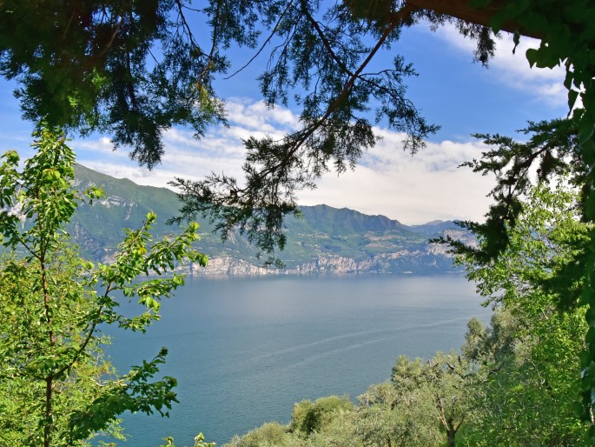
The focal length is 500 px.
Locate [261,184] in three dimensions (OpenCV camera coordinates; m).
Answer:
(-0.32, -0.32, 4.37)

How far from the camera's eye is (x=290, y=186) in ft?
15.0

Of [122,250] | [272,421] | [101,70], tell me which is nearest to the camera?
[101,70]

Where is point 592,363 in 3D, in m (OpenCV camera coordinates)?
(1.19, 0.57, 1.99)

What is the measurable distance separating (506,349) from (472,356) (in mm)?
8682

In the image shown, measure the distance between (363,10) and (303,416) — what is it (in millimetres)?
38853

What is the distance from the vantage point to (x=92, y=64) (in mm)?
3261

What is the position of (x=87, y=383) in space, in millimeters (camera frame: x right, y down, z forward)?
(-3555, 2700, 8115)

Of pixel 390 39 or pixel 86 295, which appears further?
pixel 86 295

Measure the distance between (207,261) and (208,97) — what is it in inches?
58.9

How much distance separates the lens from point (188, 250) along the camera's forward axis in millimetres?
4206

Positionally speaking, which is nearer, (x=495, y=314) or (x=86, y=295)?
(x=86, y=295)

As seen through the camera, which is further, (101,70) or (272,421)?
(272,421)

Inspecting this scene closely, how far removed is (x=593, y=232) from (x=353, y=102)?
2.88 m

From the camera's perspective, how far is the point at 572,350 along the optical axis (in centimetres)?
1256

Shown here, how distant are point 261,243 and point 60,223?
1.68 m

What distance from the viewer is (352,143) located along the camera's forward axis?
15.8 ft

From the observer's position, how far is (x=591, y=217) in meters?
2.14

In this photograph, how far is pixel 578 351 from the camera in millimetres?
12098

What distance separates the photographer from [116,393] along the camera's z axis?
388 cm

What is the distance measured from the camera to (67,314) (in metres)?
4.16

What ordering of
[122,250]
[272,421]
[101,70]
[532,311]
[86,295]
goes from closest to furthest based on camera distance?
[101,70] → [122,250] → [86,295] → [532,311] → [272,421]

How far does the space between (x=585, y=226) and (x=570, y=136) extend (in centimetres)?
1077
